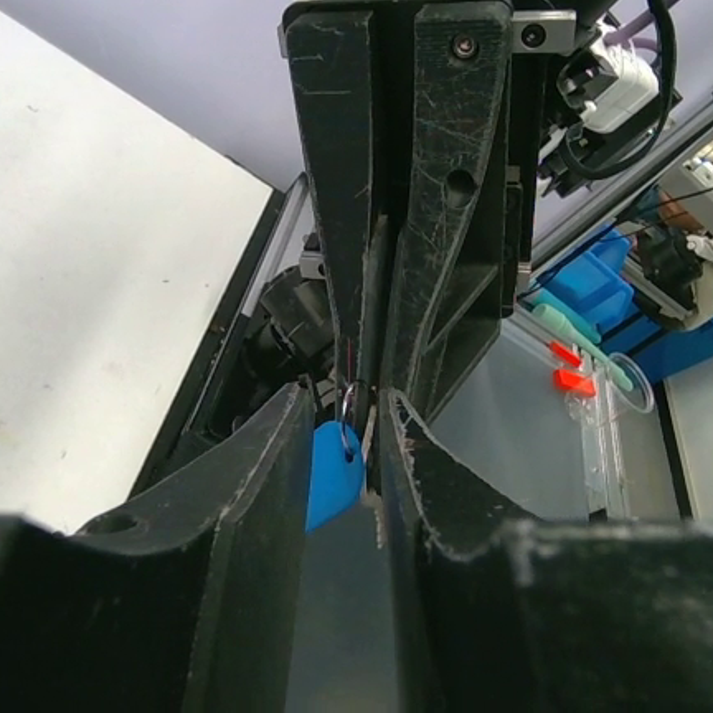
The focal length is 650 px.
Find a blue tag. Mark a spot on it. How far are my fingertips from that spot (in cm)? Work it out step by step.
Where the fingertips would meet: pixel (342, 399), depth ~ 14.9 cm
Blue tag: pixel (337, 477), depth ~ 15.1 cm
Forward = object depth - fingertip depth = 15.1 - 14.9 = 0.2 cm
Right of the fingertips ~ -0.1 cm
Down from the fingertips ~ 1.8 cm
Distance = sqrt(forward**2 + right**2 + down**2) = sqrt(0.2**2 + (-0.1)**2 + 1.8**2) = 1.8 cm
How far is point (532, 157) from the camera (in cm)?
19.2
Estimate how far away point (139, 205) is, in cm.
65.4
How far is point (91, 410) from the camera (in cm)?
51.6
